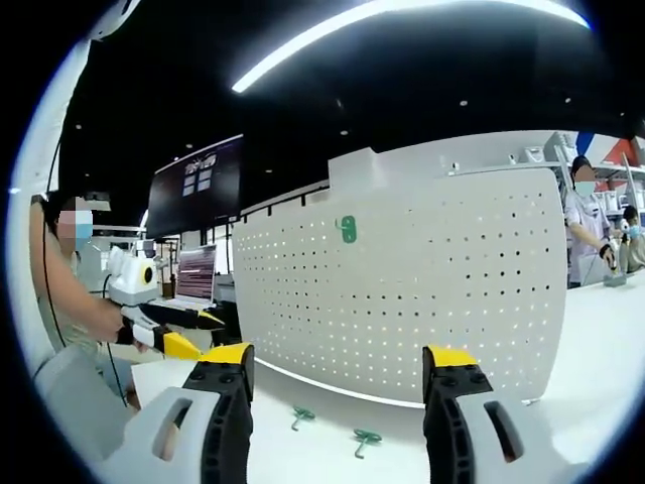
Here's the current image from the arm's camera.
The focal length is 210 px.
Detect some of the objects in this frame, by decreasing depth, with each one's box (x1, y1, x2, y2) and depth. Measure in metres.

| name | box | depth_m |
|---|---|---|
| laptop | [152, 245, 216, 311] | 0.754 |
| large black screen | [146, 135, 243, 238] | 0.695 |
| green metal hook | [335, 215, 358, 244] | 0.350 |
| white pegboard | [233, 169, 566, 402] | 0.350 |
| green metal hook | [291, 406, 315, 432] | 0.281 |

